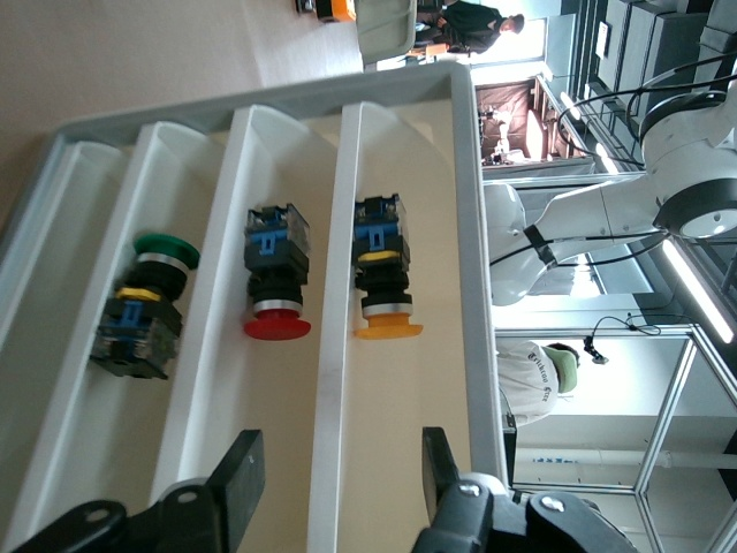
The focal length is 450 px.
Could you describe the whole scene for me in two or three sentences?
The view is turned on its side and shows a pale compartmented tray with three push-button switches, each in its own slot, and dark gripper jaws along the bottom edge. To the right are a white robot arm, metal framing and bright strip lights. Two people can be seen in the background, one in dark clothes and one wearing a white top and a green cap.
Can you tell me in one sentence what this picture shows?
A gripper's dark jaws are near a divided tray holding three push-button switches, with a white robot arm and people in the background.
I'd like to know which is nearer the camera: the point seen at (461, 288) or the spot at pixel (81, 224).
point seen at (461, 288)
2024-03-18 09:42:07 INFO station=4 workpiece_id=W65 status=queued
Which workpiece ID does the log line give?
The ID is W65.
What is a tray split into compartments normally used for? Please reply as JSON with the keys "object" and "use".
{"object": "compartmented tray", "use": "keeping small parts sorted and separate"}
